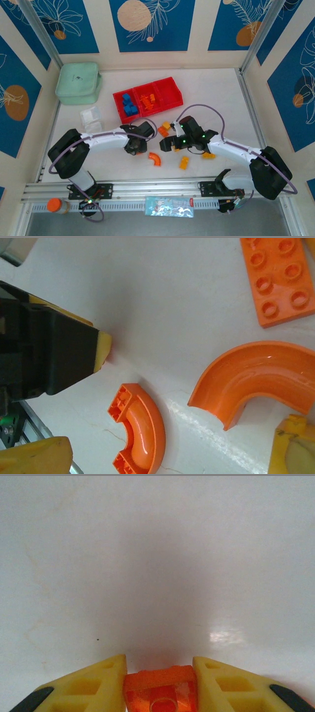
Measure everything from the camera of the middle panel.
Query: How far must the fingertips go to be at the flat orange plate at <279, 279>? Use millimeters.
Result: About 110 mm.
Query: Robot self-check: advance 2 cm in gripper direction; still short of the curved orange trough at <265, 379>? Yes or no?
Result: yes
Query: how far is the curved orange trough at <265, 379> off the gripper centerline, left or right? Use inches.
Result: About 2.0 in to the right.
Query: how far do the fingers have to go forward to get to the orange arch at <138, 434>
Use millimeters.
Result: Roughly 68 mm ahead of the tips.
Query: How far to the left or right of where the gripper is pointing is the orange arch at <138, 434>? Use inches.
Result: Estimate: 1.3 in to the left.
